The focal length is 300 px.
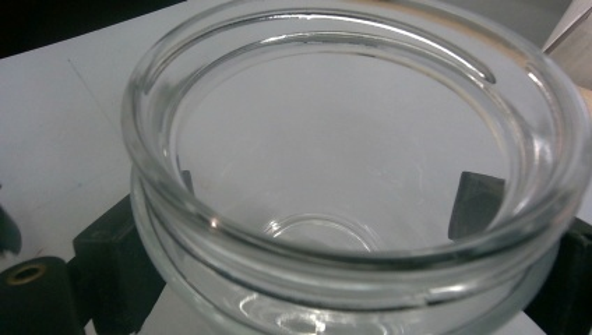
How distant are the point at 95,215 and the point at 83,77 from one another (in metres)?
0.187

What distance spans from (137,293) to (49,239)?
0.186 metres

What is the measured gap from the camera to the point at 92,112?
0.921ft

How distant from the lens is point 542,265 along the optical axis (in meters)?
0.070

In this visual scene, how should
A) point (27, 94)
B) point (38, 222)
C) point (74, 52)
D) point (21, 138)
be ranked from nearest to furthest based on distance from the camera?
point (38, 222) < point (21, 138) < point (27, 94) < point (74, 52)

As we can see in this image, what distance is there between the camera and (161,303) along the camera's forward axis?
0.171 meters

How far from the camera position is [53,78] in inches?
12.46

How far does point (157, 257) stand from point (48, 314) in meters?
0.023

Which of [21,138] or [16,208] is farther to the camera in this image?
[21,138]

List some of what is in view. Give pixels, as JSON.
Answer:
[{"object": "clear glass jar", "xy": [349, 161]}]

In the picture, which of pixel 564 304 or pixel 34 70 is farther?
pixel 34 70

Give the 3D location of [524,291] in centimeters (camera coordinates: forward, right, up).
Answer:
(7.1, 5.4, -2.9)

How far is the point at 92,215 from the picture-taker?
210 mm

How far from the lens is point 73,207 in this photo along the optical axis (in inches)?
8.48

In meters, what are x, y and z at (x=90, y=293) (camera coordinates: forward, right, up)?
(0.061, -0.042, -0.026)

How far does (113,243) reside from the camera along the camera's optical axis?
6.0 centimetres

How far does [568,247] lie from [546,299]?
13 mm

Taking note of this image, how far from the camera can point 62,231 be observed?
8.03 inches
